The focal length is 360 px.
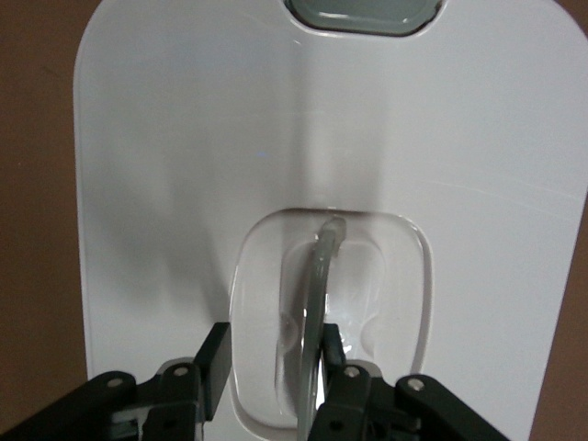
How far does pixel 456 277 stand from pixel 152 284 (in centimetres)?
15.4

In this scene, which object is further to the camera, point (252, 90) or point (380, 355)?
point (380, 355)

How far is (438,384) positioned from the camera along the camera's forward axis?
0.11 m

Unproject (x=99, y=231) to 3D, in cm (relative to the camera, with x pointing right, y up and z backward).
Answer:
(-9.5, -0.4, -17.0)

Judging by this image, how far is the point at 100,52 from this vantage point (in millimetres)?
150

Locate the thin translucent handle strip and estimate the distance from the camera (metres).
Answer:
(317,294), 0.170 metres

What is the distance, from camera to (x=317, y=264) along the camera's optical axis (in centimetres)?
17.2

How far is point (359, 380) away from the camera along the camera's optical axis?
0.11 meters

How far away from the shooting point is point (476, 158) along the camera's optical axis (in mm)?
166

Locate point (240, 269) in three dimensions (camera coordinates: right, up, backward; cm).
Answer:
(-2.9, -2.3, -18.1)

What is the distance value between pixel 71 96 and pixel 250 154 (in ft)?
0.27

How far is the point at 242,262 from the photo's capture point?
0.592 feet

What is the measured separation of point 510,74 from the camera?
15.8 centimetres

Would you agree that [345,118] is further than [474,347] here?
No

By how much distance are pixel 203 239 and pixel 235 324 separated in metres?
0.05

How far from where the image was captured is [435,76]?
157mm

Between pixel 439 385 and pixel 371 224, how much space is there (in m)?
0.09

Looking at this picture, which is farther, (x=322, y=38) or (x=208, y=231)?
(x=208, y=231)
